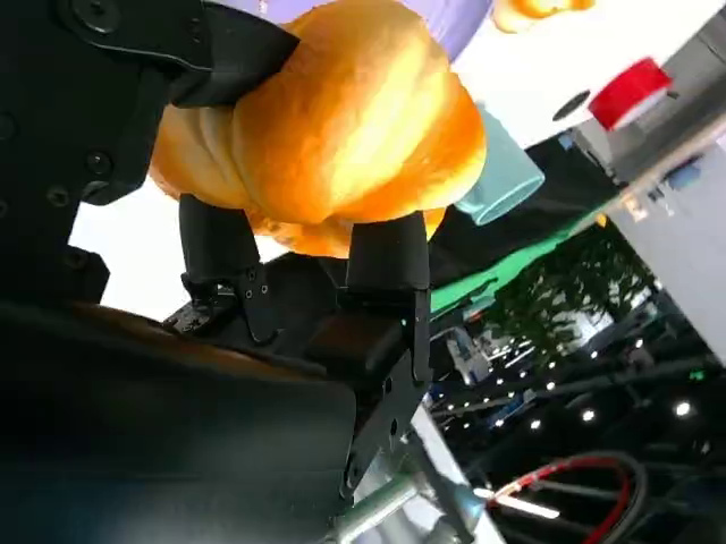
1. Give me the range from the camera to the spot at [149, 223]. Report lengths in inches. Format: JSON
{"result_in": 12.2}
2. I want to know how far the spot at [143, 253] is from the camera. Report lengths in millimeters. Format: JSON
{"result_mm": 341}
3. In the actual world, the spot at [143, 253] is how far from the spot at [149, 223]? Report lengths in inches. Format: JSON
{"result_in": 1.7}
